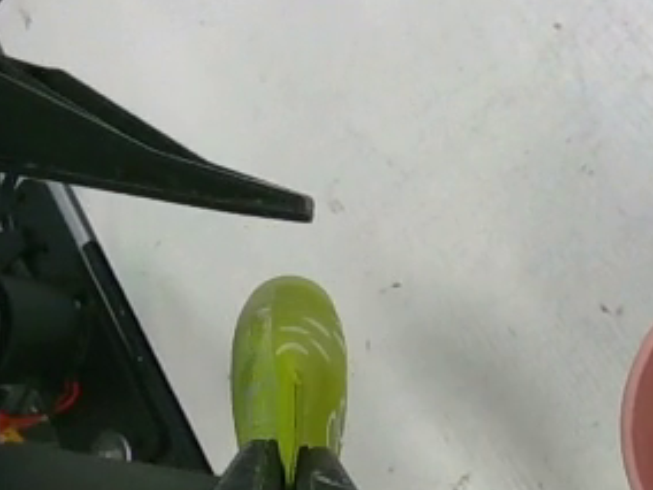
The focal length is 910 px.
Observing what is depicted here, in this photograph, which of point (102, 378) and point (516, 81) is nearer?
point (516, 81)

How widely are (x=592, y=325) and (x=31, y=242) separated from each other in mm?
344

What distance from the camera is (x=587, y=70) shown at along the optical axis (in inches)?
15.74

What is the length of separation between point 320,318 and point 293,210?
0.096 ft

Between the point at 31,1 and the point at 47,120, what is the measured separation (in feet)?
1.544

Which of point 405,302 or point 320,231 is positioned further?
point 320,231

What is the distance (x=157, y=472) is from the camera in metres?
0.220

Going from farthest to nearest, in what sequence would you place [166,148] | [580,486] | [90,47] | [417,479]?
1. [90,47]
2. [417,479]
3. [580,486]
4. [166,148]

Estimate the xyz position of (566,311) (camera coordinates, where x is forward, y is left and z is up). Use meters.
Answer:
(0.387, -0.102, -0.029)

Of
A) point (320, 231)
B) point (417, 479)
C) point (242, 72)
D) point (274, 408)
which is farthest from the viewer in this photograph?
point (242, 72)

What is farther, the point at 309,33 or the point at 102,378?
the point at 102,378

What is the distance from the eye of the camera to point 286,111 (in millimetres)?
482

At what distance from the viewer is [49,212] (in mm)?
555

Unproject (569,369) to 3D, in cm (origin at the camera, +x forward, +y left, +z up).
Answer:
(38.3, -10.3, -5.3)

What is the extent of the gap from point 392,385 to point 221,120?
178 millimetres

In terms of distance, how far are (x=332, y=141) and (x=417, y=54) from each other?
2.32 inches

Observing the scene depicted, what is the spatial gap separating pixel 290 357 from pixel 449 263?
10.27 inches

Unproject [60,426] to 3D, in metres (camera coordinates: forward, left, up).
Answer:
(0.527, 0.158, -0.108)

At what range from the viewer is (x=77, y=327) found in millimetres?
513

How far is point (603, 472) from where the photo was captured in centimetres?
36.8

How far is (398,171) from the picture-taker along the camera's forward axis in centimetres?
44.1

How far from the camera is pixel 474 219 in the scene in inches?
16.38

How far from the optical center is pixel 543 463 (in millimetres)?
382
